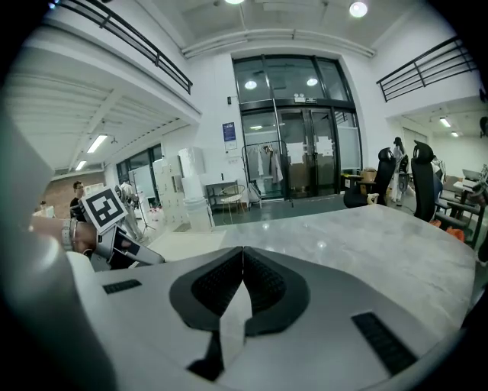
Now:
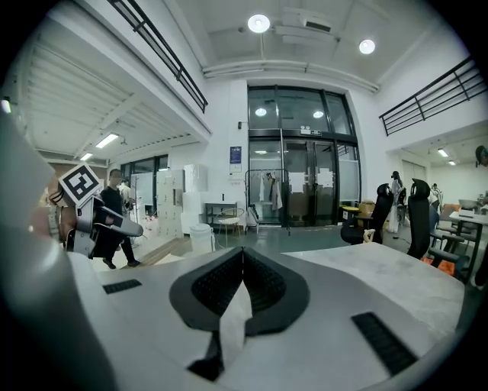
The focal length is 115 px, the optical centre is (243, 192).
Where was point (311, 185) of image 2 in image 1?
[311, 155]
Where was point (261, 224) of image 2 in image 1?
[263, 199]
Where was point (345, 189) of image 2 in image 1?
[346, 156]
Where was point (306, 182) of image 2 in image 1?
[306, 152]
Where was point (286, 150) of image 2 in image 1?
[282, 123]
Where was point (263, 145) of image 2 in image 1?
[257, 119]
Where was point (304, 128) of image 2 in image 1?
[298, 96]
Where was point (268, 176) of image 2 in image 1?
[265, 150]
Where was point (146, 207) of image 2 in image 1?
[149, 200]
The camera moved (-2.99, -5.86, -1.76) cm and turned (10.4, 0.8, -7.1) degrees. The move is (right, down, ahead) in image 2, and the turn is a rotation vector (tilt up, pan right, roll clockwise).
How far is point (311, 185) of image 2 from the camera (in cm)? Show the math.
Same point in image 1: (311, 155)
Lens distortion: too large to triangulate
Depth by eye: about 278.4 cm
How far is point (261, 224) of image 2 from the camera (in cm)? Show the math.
Same point in image 1: (263, 199)
Lens distortion: small
With the camera's turn undone = (263, 199) rotated by (-10.4, -0.8, 7.1) degrees = (260, 223)
Disparity in x = 260 - 261 = -1 px, too small to triangulate
Depth by eye: about 293.0 cm
